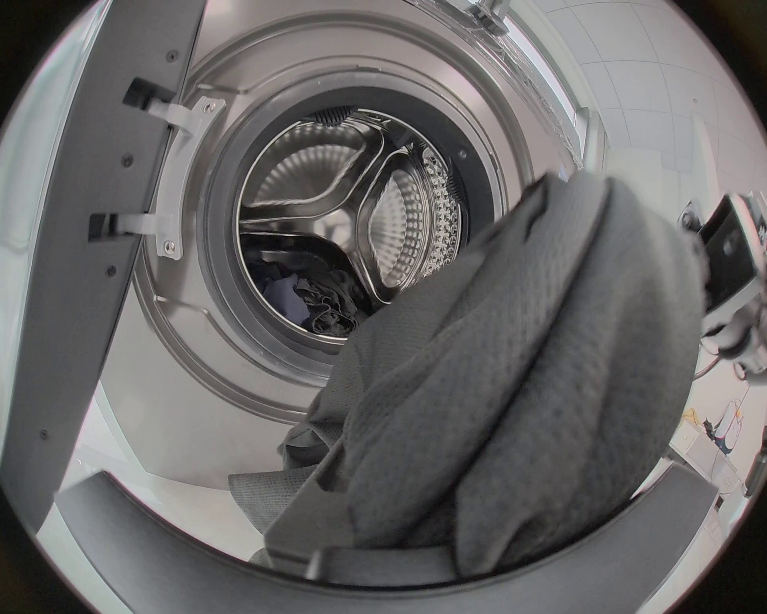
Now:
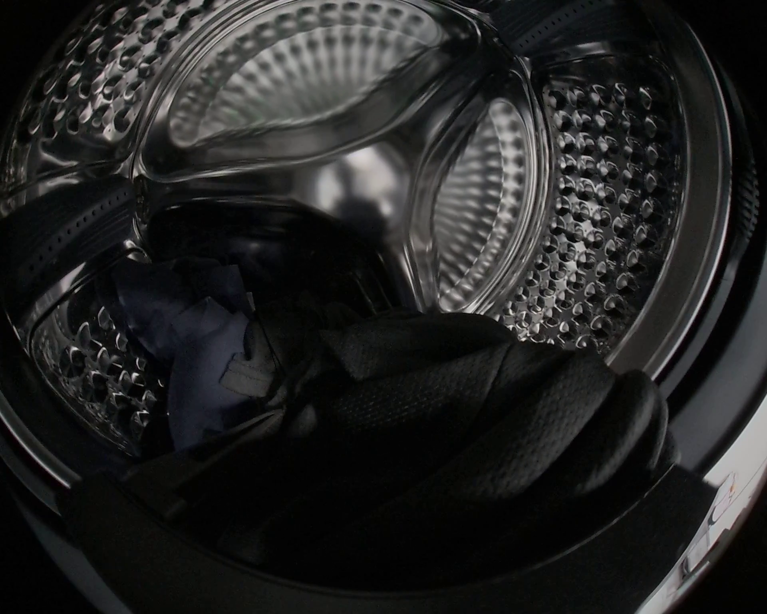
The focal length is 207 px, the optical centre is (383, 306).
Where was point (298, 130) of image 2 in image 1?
[310, 203]
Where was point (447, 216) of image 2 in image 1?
[377, 233]
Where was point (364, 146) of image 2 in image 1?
[336, 208]
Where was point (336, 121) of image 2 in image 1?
[325, 199]
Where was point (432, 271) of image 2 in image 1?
[373, 259]
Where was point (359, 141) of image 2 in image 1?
[334, 206]
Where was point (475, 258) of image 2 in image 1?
[397, 251]
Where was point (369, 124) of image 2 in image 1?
[337, 199]
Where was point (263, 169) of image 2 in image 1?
[297, 219]
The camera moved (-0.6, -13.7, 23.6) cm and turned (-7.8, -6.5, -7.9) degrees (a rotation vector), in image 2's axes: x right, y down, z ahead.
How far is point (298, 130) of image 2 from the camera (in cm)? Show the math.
Match in image 1: (310, 203)
Lens distortion: too large to triangulate
Estimated depth ≈ 12.5 cm
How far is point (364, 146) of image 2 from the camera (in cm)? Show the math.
Match in image 1: (336, 208)
Lens distortion: too large to triangulate
Estimated depth ≈ 14.3 cm
